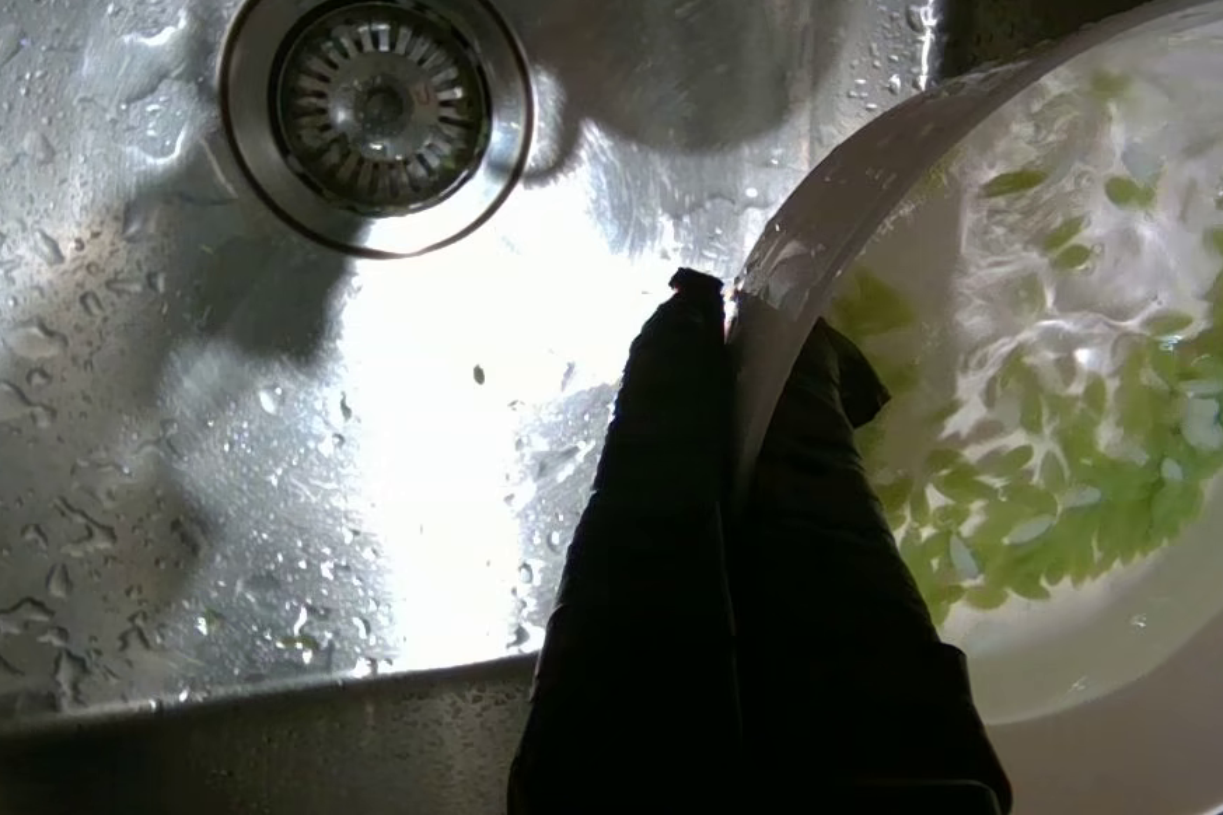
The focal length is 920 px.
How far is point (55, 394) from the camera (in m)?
0.370
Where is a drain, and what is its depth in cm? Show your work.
Location: (371, 67)
Endpoints: (255, 185), (498, 17)
Size in the image = √((498 − 255)² + (185 − 17)²) = 295 px
Physical size ≈ 11.5 cm
Distance from the camera = focal length × physical size / size in the image = 920 × 11.5 / 295 = 35.9 cm
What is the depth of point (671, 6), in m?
0.361
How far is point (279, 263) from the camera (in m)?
0.369
